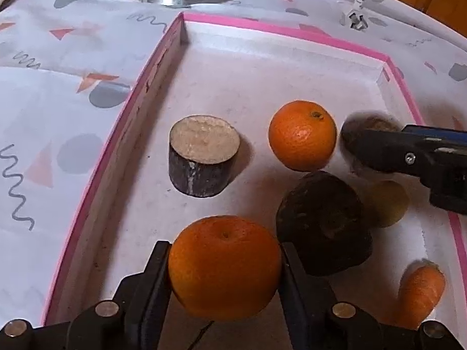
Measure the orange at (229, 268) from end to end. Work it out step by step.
True size ≈ 3.7 cm
Endpoints: (168, 268), (280, 268)
Size in the image = 280 - 168 = 112 px
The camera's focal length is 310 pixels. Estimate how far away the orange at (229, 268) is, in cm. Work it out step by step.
Distance from the camera = focal length · true size / size in the image = 310 · 3.7 / 112 = 10.2 cm
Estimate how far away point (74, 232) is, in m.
0.111
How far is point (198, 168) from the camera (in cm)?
14.2
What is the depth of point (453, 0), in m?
0.347
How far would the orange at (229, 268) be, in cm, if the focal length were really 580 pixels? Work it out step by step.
Distance from the camera = focal length · true size / size in the image = 580 · 3.7 / 112 = 19.2 cm
